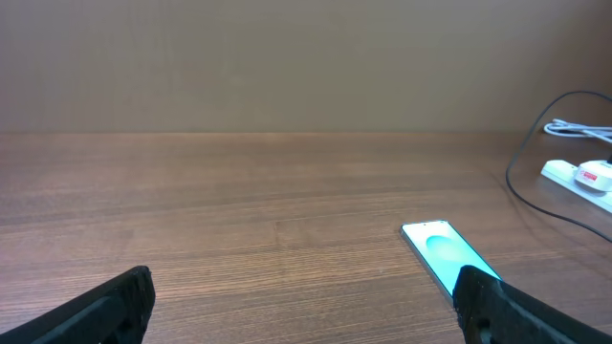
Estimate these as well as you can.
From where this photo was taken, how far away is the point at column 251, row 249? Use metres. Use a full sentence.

The z-distance from the camera to the point at column 251, row 249 is 0.342 m.

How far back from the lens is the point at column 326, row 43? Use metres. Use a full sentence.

The camera is separated from the point at column 326, row 43 by 0.564 m.

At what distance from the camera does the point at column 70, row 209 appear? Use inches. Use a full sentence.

The distance from the camera to the point at column 70, row 209 is 14.7 in.

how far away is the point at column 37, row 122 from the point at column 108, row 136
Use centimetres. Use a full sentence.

The vector from the point at column 108, row 136 to the point at column 37, row 122 has a length of 11.5 cm.

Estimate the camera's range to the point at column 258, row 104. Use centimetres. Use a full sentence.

The depth of the point at column 258, row 104 is 59.7 cm.

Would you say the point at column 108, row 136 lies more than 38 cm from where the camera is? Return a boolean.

true

